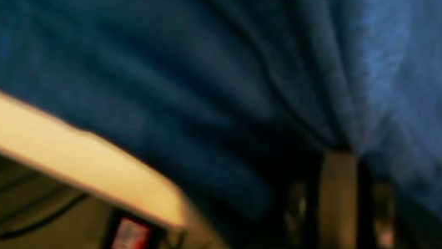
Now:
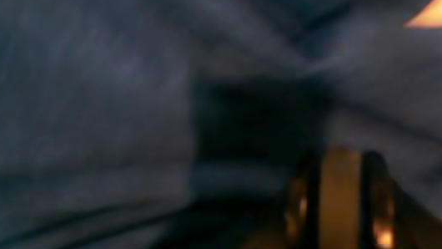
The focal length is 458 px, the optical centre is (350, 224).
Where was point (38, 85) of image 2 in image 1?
out of view
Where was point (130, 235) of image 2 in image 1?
out of view
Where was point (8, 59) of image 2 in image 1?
out of view
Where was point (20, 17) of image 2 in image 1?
out of view
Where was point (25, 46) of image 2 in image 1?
out of view
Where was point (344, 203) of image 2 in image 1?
moved
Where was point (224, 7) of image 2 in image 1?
out of view
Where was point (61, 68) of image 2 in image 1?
out of view
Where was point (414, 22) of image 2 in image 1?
out of view
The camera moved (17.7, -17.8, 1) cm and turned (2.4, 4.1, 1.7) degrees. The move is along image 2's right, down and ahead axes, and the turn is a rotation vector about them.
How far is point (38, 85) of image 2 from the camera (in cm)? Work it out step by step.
Same point in image 1: out of view, so can't triangulate
Depth ≈ 11.6 cm
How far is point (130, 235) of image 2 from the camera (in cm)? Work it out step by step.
Same point in image 1: out of view, so can't triangulate
Depth ≈ 13.2 cm
